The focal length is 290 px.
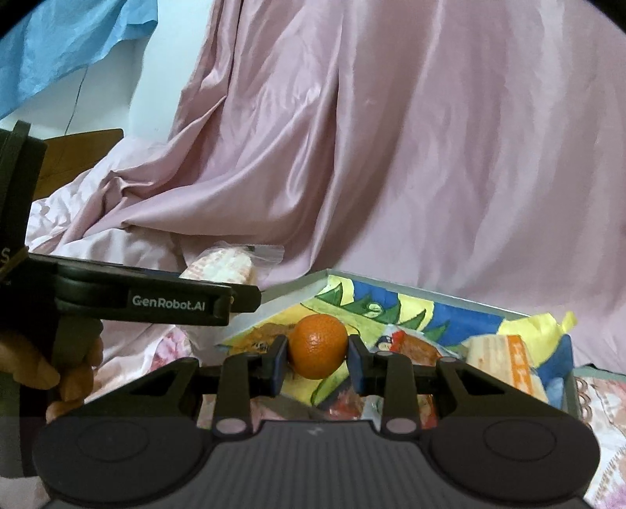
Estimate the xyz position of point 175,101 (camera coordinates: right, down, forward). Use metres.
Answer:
(-0.485, -0.586, 0.784)

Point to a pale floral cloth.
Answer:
(603,410)

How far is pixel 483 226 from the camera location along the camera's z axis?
35.7 centimetres

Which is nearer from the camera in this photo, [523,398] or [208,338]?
[523,398]

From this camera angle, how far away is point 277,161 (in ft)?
1.197

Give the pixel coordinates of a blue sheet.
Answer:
(51, 42)

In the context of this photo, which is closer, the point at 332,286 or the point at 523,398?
the point at 523,398

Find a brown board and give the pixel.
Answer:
(78, 153)

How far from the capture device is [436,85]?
36.8cm

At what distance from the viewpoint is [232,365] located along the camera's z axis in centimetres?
8.6

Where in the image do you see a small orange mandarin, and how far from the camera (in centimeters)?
(318,346), 12.3 centimeters

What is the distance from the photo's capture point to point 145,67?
2.845 feet

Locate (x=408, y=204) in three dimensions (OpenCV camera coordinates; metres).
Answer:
(0.145, -0.106, 0.437)

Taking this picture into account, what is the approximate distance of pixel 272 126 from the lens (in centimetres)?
41.2

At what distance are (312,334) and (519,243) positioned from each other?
14.19 inches

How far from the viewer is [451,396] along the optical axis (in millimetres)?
67

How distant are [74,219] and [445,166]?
0.626m

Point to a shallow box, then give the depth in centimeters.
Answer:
(289, 292), 39.3 centimeters

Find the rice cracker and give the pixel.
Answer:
(222,266)

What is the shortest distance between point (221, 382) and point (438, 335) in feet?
0.971

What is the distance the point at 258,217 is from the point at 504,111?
373 millimetres

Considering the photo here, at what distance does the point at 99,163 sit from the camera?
2.012 ft
